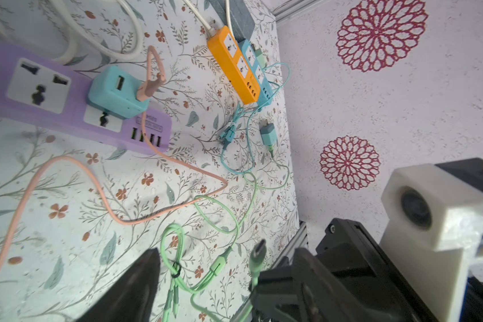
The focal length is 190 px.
In this wrist-cam shot, should you move up or down to point straight at the orange power strip at pixel (x=226, y=51)? Format: JSON
Answer: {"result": "up"}
Distance from the jaw tips to the orange power strip at pixel (x=226, y=51) along the approach axis? Answer in cm. A rough figure will do. Format: JSON
Answer: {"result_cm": 33}
What depth would a depth sensor at the camera report for the teal adapter at pixel (x=113, y=89)? Answer in cm. A rough figure will do. Format: JSON
Answer: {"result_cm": 16}
Find the gripper-frame vertical offset from the pointing axis to the teal adapter at pixel (x=113, y=89). Answer in cm. A rough figure will do. Format: JSON Count down as positive.
Answer: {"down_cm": -6}
